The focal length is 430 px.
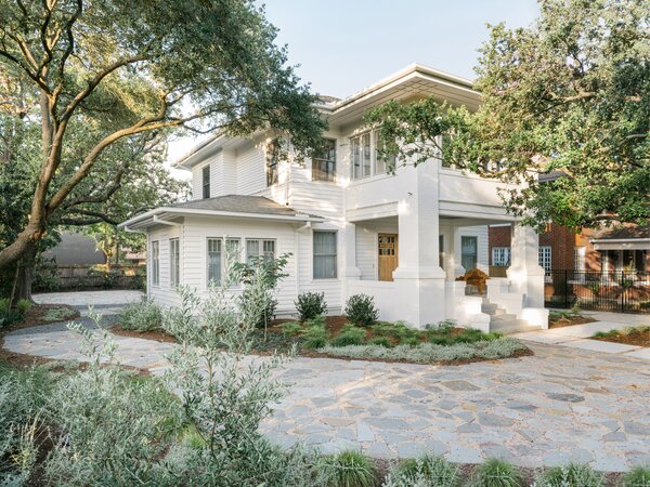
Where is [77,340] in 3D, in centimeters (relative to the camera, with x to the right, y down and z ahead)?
(-576, 226, 995)

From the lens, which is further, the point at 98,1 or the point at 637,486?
the point at 98,1

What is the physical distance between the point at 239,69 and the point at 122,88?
184 inches

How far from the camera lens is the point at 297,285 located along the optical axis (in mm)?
13234

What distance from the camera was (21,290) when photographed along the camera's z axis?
52.6 feet

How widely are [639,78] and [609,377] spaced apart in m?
5.17

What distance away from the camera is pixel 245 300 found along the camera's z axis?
2801 mm

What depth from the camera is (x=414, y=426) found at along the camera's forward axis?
476 centimetres

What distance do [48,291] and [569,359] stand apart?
2656 cm

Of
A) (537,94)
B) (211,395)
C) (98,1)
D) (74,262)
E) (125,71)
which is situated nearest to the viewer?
(211,395)

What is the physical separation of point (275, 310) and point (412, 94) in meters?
7.11

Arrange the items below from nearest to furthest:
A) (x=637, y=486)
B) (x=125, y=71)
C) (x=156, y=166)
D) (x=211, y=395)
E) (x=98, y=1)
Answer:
(x=211, y=395), (x=637, y=486), (x=98, y=1), (x=125, y=71), (x=156, y=166)

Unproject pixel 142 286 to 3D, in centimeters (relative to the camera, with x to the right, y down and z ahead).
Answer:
(-1104, 259, 2588)

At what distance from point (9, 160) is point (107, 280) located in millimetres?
13816

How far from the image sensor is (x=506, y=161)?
9469 mm

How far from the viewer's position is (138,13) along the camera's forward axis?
22.9 feet

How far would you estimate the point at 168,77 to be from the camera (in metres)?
8.06

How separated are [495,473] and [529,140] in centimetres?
681

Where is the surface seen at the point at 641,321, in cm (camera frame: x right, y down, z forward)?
(1003, 249, 1354)

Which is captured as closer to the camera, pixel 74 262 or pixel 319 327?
pixel 319 327

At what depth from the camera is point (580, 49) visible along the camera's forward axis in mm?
8227

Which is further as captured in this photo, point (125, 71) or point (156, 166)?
point (156, 166)

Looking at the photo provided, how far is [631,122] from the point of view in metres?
7.21
